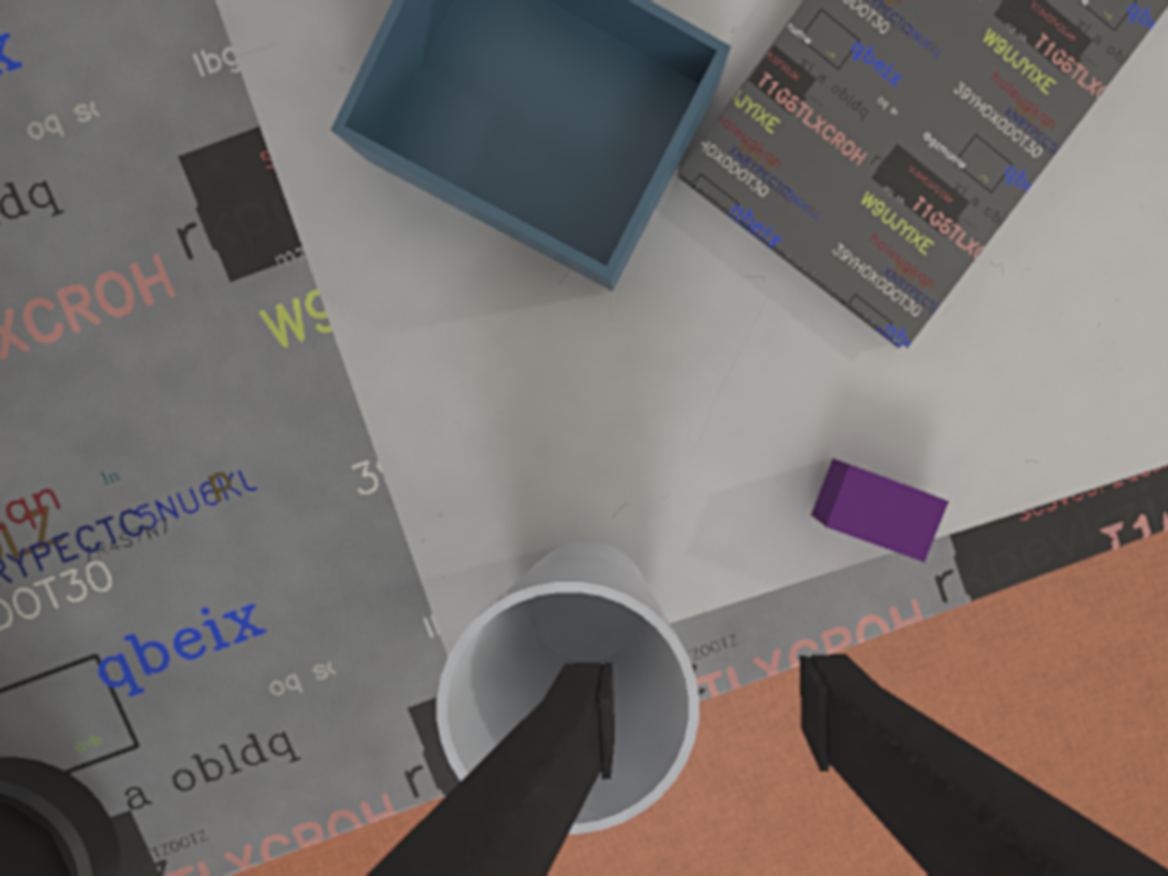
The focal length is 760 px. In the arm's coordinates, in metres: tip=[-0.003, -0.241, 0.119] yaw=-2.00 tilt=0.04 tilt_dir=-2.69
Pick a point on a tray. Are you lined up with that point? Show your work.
Tray: pixel (537, 115)
Going straight down, the gripper lands at: (664, 529)
Gap right in the image ≈ -0.045 m
Gap up in the image ≈ 0.174 m
Image right, in the arm's axes = (cos(yaw), sin(yaw)) = (cos(-2.00), sin(-2.00)) = (-0.416, -0.909)
Image up, in the arm's axes = (-sin(yaw), cos(yaw)) = (0.909, -0.416)
Move = gap right × image right + gap up × image up = -0.045 × (-0.416, -0.909) + 0.174 × (0.909, -0.416) = (0.177, -0.031) m
Target = tip + move = (-0.003, -0.241) + (0.177, -0.031) = (0.174, -0.272) m
Length of the move = √(0.177² + (-0.031)²) = 0.180 m
Lined up (within 0.02 m)? 0.180 ≥ 0.02, so no
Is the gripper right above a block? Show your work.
Block: pixel (878, 510)
Going straight down, the gripper lands at: (664, 529)
Gap right in the image ≈ 0.086 m
Gap up in the image ≈ 0.010 m
Image right, in the arm's axes = (cos(yaw), sin(yaw)) = (cos(-2.00), sin(-2.00)) = (-0.416, -0.909)
Image up, in the arm's axes = (-sin(yaw), cos(yaw)) = (0.909, -0.416)
Move = gap right × image right + gap up × image up = 0.086 × (-0.416, -0.909) + 0.010 × (0.909, -0.416) = (-0.027, -0.082) m
Target = tip + move = (-0.003, -0.241) + (-0.027, -0.082) = (-0.030, -0.323) m
Length of the move = √((-0.027)² + (-0.082)²) = 0.086 m
Lined up (within 0.02 m)? 0.086 ≥ 0.02, so no
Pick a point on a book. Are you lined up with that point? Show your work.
Book: pixel (906, 135)
Going straight down, the gripper lands at: (664, 529)
Gap right in the image ≈ 0.104 m
Gap up in the image ≈ 0.160 m
Image right, in the arm's axes = (cos(yaw), sin(yaw)) = (cos(-2.00), sin(-2.00)) = (-0.416, -0.909)
Image up, in the arm's axes = (-sin(yaw), cos(yaw)) = (0.909, -0.416)
Move = gap right × image right + gap up × image up = 0.104 × (-0.416, -0.909) + 0.160 × (0.909, -0.416) = (0.102, -0.161) m
Target = tip + move = (-0.003, -0.241) + (0.102, -0.161) = (0.099, -0.402) m
Length of the move = √(0.102² + (-0.161)²) = 0.191 m
Lined up (within 0.02 m)? 0.191 ≥ 0.02, so no
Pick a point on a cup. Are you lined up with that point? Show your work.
Cup: pixel (557, 637)
Going straight down, the gripper lands at: (664, 529)
Gap right in the image ≈ -0.048 m
Gap up in the image ≈ -0.044 m
Image right, in the arm's axes = (cos(yaw), sin(yaw)) = (cos(-2.00), sin(-2.00)) = (-0.416, -0.909)
Image up, in the arm's axes = (-sin(yaw), cos(yaw)) = (0.909, -0.416)
Move = gap right × image right + gap up × image up = -0.048 × (-0.416, -0.909) + (-0.044) × (0.909, -0.416) = (-0.020, 0.062) m
Target = tip + move = (-0.003, -0.241) + (-0.020, 0.062) = (-0.023, -0.179) m
Length of the move = √((-0.020)² + 0.062²) = 0.065 m
Lined up (within 0.02 m)? 0.065 ≥ 0.02, so no
